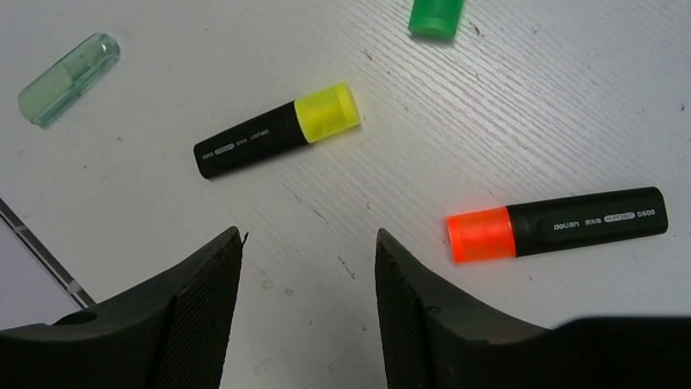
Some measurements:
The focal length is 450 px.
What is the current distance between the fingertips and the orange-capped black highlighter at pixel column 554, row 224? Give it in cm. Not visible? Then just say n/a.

14.4

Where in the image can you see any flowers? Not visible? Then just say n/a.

n/a

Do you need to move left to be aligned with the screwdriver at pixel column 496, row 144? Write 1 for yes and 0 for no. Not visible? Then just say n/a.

n/a

